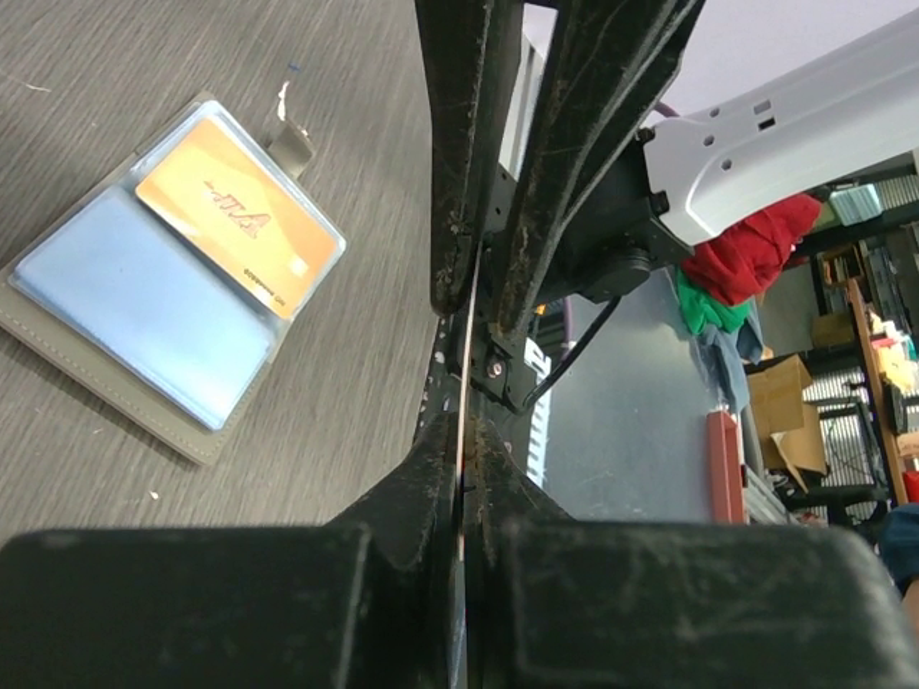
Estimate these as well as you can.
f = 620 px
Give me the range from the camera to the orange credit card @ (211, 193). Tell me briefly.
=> In this image, the depth of the orange credit card @ (211, 193) is roughly 0.279 m.
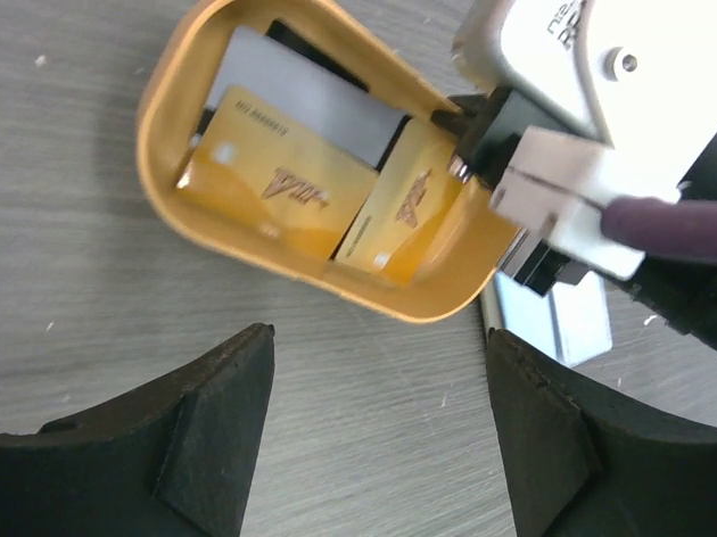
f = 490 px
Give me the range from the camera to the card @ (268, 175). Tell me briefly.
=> In this image, the depth of the card @ (268, 175) is roughly 0.224 m.
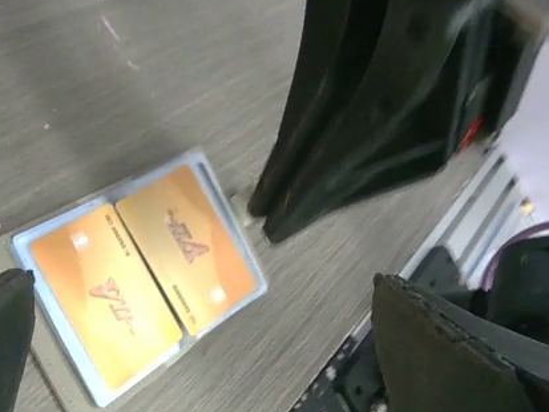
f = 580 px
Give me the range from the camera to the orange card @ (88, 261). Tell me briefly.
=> In this image, the depth of the orange card @ (88, 261) is roughly 0.296 m.
